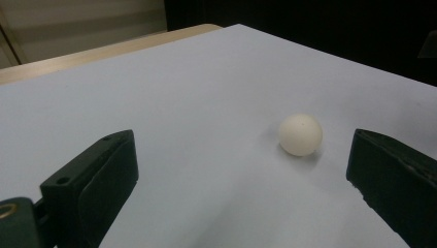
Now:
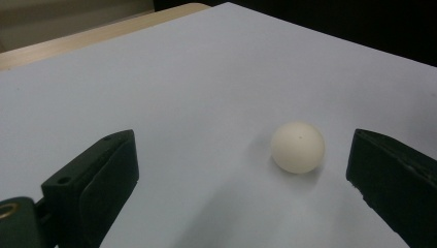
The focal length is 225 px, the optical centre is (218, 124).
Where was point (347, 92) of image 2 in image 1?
[343, 99]
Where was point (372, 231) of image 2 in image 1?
[363, 203]
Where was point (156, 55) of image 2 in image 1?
[177, 64]
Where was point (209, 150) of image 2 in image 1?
[226, 138]
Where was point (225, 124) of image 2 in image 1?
[238, 119]
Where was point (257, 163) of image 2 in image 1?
[266, 150]
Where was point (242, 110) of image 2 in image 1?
[253, 109]
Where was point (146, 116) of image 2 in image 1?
[172, 111]
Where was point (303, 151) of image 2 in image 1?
[305, 135]
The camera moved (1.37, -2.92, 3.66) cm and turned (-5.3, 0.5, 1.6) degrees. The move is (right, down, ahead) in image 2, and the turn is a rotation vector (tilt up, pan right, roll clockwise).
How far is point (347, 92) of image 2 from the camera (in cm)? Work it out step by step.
Same point in image 1: (343, 99)
Lens distortion: small
Corrected for the turn = (343, 99) rotated by (5.3, -0.5, -1.6) degrees = (341, 74)
Shift in y = 74 - 92 = -18 px
Pixels from centre = 74 - 124 = -50 px
Depth = (focal length * move down - pixels from centre * move ahead) / shift = (225 * (-2.92) - (-50) * 3.66) / (-18) = (-657 - (-183)) / (-18) = -474 / (-18) = 26.3 cm
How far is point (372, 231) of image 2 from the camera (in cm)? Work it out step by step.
Same point in image 1: (363, 203)
Lens distortion: small
Corrected for the turn = (363, 203) rotated by (5.3, -0.5, -1.6) degrees = (358, 176)
Shift in y = 176 - 231 = -55 px
Pixels from centre = 176 - 124 = 52 px
Depth = (focal length * move down - pixels from centre * move ahead) / shift = (225 * (-2.92) - 52 * 3.66) / (-55) = (-657 - 190.32) / (-55) = -847.32 / (-55) = 15.4 cm
